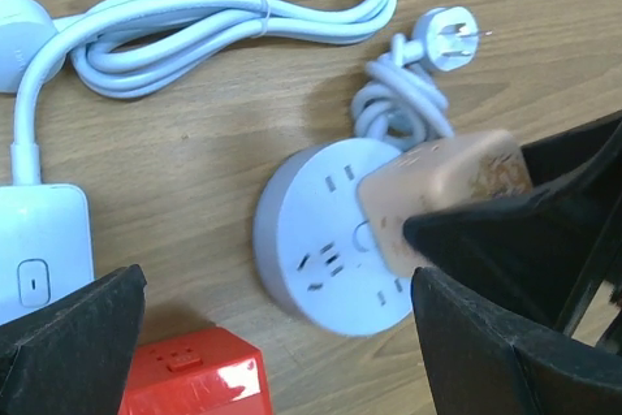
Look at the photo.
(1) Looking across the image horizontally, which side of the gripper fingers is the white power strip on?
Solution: left
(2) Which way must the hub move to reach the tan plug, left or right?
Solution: right
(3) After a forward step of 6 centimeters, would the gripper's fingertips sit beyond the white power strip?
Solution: Yes
